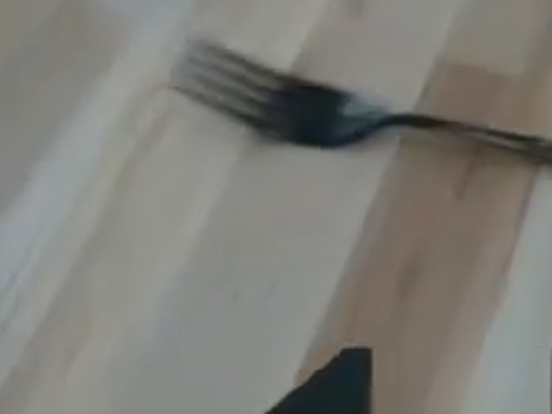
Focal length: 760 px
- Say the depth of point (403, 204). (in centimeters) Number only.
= 21.9
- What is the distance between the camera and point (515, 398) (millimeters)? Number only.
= 184
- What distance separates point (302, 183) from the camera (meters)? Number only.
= 0.228
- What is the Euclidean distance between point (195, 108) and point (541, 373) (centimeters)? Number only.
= 13.4
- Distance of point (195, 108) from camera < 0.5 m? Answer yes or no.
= Yes
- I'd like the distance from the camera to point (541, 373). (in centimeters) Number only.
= 18.6
